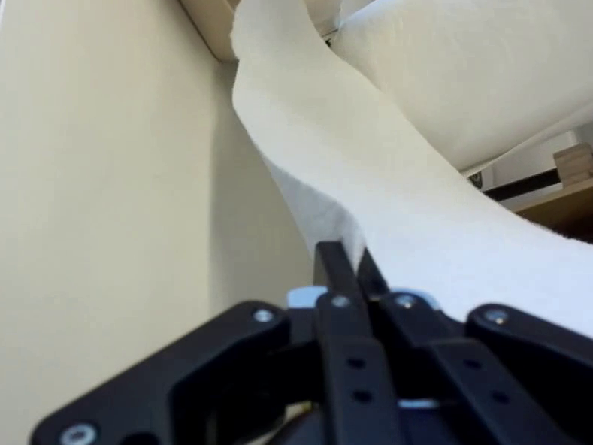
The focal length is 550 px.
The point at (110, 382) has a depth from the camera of 96 mm.
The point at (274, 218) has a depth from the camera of 366 mm.
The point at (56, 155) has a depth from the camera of 252 mm.
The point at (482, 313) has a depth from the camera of 126 mm.
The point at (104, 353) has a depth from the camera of 235 mm.
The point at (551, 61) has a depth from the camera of 426 mm.
